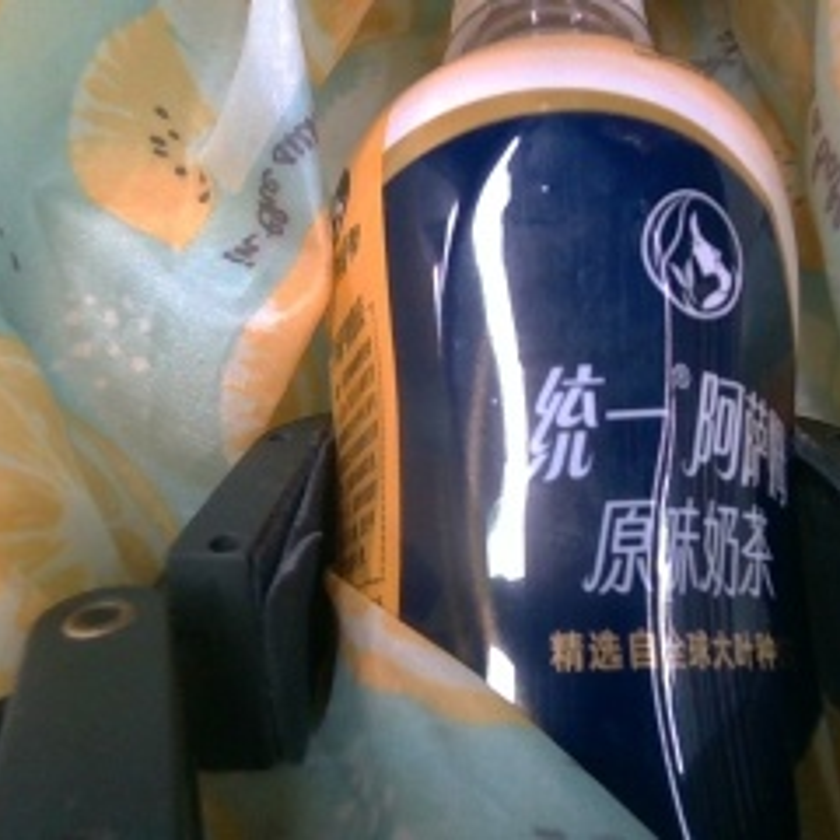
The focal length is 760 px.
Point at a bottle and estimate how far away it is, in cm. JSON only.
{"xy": [565, 302], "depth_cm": 7.4}
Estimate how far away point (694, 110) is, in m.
0.08
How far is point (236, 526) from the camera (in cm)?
7.2
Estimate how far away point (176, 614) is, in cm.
6.8
